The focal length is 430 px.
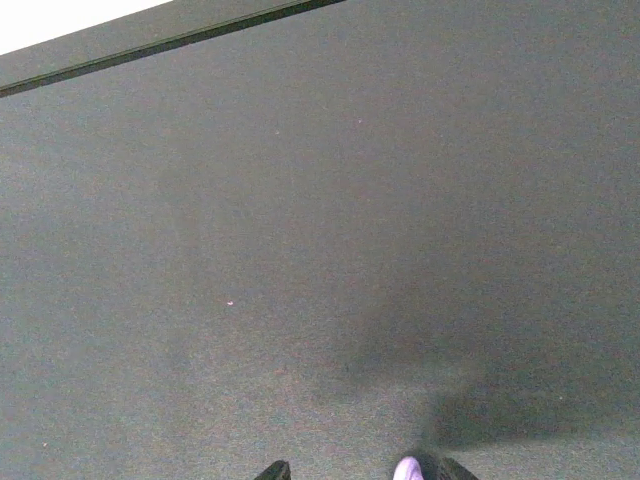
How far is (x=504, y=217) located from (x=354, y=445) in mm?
81

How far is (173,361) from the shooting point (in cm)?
15.5

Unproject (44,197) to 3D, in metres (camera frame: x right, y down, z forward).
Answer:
(-0.117, -0.018, 0.192)

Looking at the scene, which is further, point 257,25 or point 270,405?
point 257,25

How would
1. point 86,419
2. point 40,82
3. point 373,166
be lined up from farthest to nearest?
1. point 40,82
2. point 86,419
3. point 373,166

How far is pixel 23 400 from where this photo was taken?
0.576 ft

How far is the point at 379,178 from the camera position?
0.14 m

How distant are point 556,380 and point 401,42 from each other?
118mm

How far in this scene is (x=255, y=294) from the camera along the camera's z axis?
5.85 inches

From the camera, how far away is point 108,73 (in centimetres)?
19.3

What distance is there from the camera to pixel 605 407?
0.11m

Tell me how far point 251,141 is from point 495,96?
86 mm

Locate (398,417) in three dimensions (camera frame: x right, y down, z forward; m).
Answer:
(0.023, 0.052, 0.125)

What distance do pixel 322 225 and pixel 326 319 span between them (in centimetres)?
3.1

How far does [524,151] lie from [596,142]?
0.02 metres

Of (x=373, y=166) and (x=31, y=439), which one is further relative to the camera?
(x=31, y=439)

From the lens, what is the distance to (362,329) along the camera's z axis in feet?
0.44

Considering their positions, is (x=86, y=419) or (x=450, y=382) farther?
(x=86, y=419)

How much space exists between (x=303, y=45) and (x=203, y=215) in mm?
73

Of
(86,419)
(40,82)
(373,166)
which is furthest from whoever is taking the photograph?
(40,82)

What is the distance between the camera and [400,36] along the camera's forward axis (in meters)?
0.15

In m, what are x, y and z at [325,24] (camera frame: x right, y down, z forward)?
(0.002, -0.080, 0.160)

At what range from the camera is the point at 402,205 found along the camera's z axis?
137mm
